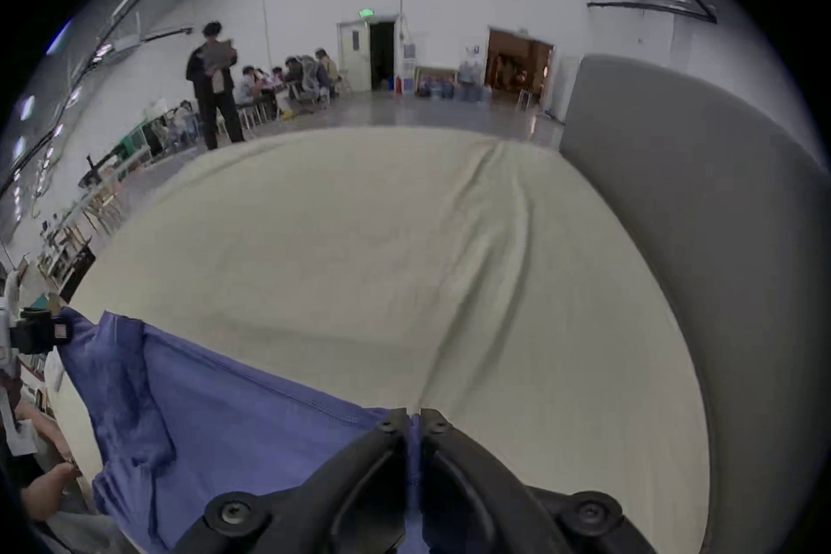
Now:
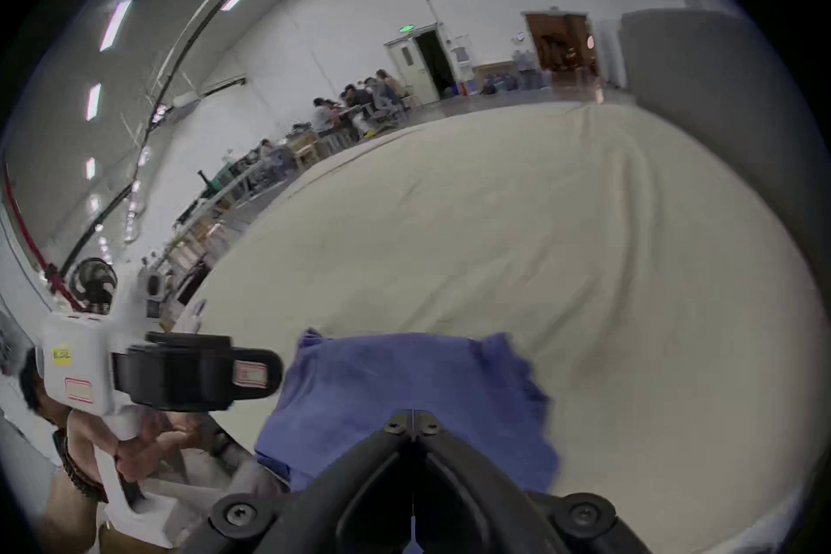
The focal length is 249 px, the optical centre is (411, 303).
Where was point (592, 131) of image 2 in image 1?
[477, 187]
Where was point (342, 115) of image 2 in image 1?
[266, 89]
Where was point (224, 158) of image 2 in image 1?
[145, 112]
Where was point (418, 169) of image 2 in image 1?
[252, 215]
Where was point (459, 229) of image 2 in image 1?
[236, 347]
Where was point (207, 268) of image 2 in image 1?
[90, 258]
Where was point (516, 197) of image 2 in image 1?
[309, 306]
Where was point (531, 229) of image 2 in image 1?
[299, 372]
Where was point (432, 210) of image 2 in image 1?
[227, 301]
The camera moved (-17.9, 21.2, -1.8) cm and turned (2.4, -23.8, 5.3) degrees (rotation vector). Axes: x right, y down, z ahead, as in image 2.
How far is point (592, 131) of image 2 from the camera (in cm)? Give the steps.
Match in image 1: (477, 187)
Lens distortion: too large to triangulate
Depth by eye: about 47.9 cm
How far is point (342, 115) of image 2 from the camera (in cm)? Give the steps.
Match in image 1: (266, 89)
Lens distortion: too large to triangulate
Depth by eye: about 388.2 cm
